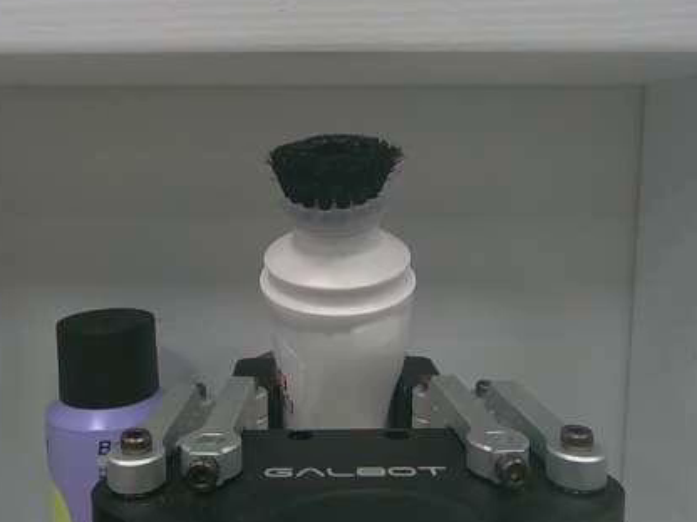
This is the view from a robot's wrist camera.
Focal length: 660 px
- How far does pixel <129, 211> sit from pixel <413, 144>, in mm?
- Straight line: 117 mm.
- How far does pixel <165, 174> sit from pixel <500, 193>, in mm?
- Straight line: 135 mm.
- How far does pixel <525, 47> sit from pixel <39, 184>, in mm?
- Straight line: 193 mm.
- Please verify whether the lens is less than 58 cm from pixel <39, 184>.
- Yes.
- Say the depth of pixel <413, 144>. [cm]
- That's 26.3 cm.
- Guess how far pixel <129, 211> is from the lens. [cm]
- 26.1 cm.
